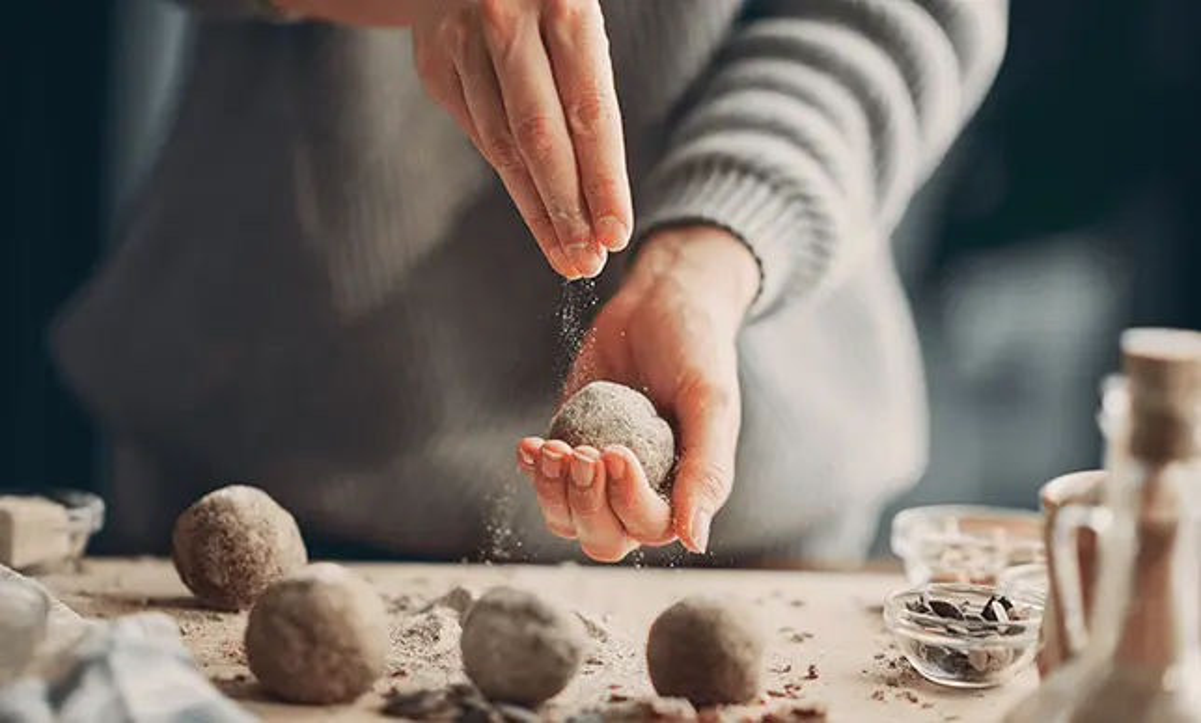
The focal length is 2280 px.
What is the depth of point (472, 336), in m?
1.172
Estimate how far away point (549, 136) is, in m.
0.892
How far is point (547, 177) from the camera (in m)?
0.897
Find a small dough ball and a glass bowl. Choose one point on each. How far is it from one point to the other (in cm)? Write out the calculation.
Small dough ball: at (317, 636), depth: about 81.7 cm
Glass bowl: at (965, 632), depth: about 86.1 cm
Gap across the image: about 23.9 cm
Depth gap = 86.1 - 81.7 = 4.4 cm
Total distance = sqrt(gap across the image^2 + depth gap^2) = sqrt(23.9^2 + 4.4^2) = 24.3 cm
